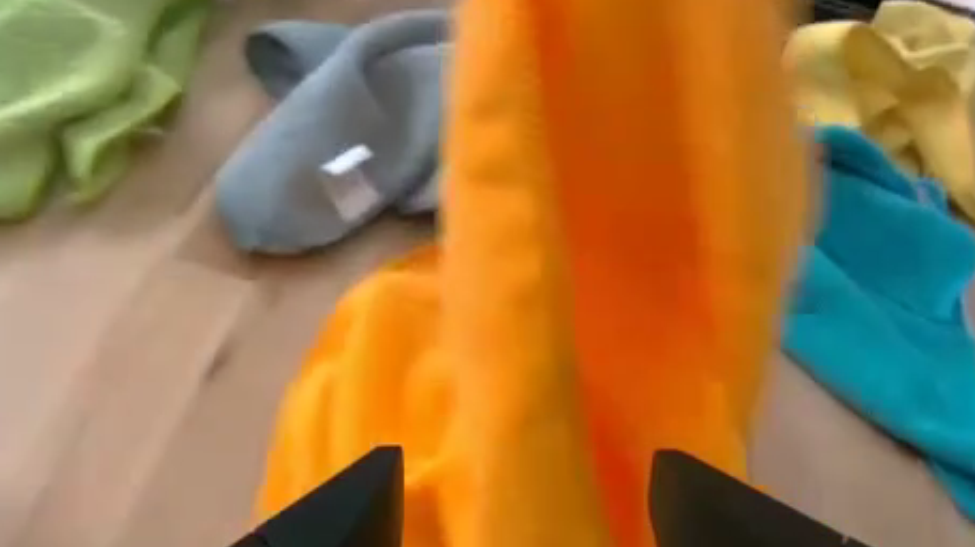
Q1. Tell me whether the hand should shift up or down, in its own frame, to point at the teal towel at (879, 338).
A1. For pointing at the teal towel at (879, 338), the required vertical shift in gripper coordinates is down.

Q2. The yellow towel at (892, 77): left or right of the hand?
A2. The yellow towel at (892, 77) is positioned to the gripper's right.

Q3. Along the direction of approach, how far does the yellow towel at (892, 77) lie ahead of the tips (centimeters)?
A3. Counting only the direction the gripper points, the yellow towel at (892, 77) is ahead of the jaw tips by 36.0 cm.

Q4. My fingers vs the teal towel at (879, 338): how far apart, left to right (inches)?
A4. In the left-right direction, the teal towel at (879, 338) is displaced from the claw by 7.2 in to the right.

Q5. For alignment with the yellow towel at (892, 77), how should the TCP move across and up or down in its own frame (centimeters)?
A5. In the gripper frame, pointing the fingers straight at the yellow towel at (892, 77) calls for a shift of 24.4 cm to the right and 7.6 cm up.

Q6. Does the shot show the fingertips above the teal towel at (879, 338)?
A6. No.

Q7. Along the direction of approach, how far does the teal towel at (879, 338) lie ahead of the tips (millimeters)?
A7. Along the gripper's pointing direction, the teal towel at (879, 338) lies ahead of the fingertips by 218 mm.

